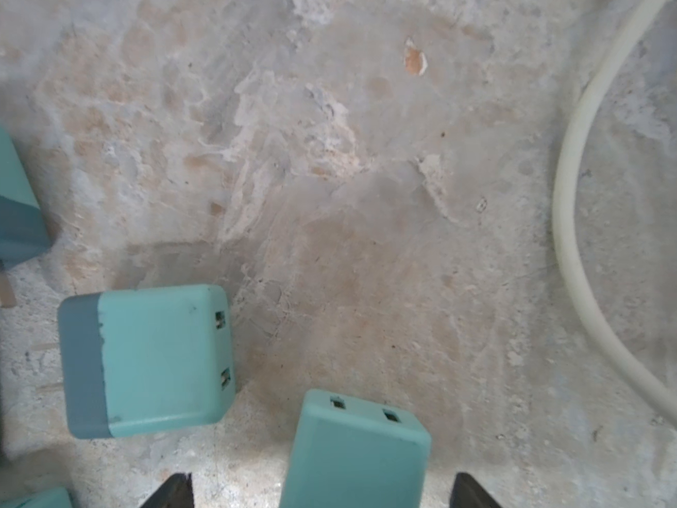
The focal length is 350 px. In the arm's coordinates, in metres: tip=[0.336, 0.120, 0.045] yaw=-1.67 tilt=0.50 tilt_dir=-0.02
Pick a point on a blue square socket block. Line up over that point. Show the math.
Blue square socket block: pixel (142, 342)
Where the gripper would land: (309, 477)
Error right in the picture ~ -0.049 m
Error up in the picture ~ 0.038 m
Picture right, in the arm's axes = (cos(yaw), sin(yaw)) = (cos(-1.67), sin(-1.67)) = (-0.099, -0.995)
Picture up, in the arm's axes = (-sin(yaw), cos(yaw)) = (0.995, -0.099)
Move = error right * picture right + error up * picture up = -0.049 * (-0.099, -0.995) + 0.038 * (0.995, -0.099) = (0.043, 0.045) m
New position = tip + move = (0.336, 0.120) + (0.043, 0.045) = (0.379, 0.165) m
Length of the move = sqrt(0.043**2 + 0.045**2) = 0.062 m
Lined up already (within 0.02 m)? 0.062 >= 0.02, so no
